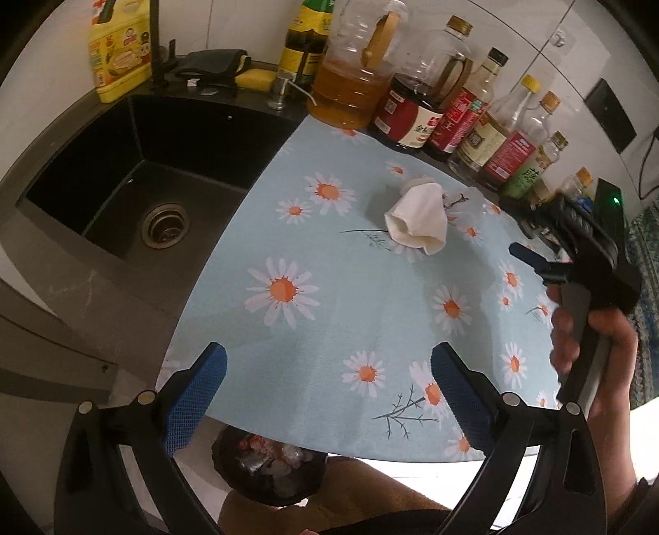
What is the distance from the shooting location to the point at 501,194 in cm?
41.9

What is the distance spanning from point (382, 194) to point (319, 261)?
0.14 metres

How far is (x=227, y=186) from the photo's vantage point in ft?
1.55

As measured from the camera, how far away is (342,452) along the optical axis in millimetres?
169

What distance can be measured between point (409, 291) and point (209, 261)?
19.6 cm

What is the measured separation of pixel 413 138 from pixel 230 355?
15.10 inches

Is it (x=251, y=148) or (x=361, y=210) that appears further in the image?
(x=251, y=148)

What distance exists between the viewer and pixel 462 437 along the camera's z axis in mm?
197

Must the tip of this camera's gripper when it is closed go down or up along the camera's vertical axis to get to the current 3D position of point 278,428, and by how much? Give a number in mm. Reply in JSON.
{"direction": "down", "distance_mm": 82}

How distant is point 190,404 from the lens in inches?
2.86

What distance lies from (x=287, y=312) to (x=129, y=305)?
14.5 cm

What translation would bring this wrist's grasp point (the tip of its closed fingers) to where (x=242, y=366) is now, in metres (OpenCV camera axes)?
(-0.068, 0.036, 0.049)

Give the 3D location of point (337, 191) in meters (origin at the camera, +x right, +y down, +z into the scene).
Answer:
(0.008, -0.099, 0.289)

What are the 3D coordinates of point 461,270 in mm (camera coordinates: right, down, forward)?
(165, -7, 293)

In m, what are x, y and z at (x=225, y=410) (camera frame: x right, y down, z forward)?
(-0.080, 0.102, 0.161)

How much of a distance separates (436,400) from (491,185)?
1.385 ft

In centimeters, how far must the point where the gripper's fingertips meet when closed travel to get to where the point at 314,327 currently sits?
8.2

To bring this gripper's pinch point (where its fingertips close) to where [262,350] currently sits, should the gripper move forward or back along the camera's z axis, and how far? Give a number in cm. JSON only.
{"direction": "forward", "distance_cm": 6.0}

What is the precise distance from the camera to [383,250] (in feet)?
0.88

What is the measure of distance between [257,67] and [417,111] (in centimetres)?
32.3

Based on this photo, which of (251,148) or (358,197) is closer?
(358,197)

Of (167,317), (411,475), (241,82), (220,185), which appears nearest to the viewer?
(167,317)

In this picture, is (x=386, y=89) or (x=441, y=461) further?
(x=386, y=89)

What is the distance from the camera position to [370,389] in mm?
199

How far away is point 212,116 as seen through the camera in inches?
13.57

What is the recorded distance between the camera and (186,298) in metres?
0.19

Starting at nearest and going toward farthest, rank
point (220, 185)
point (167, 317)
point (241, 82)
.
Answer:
1. point (167, 317)
2. point (241, 82)
3. point (220, 185)
